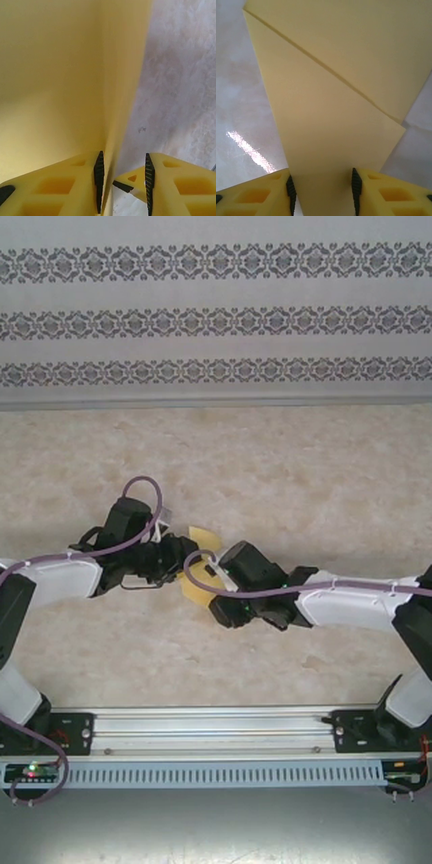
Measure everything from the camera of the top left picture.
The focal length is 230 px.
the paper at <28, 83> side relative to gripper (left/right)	Left.
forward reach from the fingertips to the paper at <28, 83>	0.035 m.
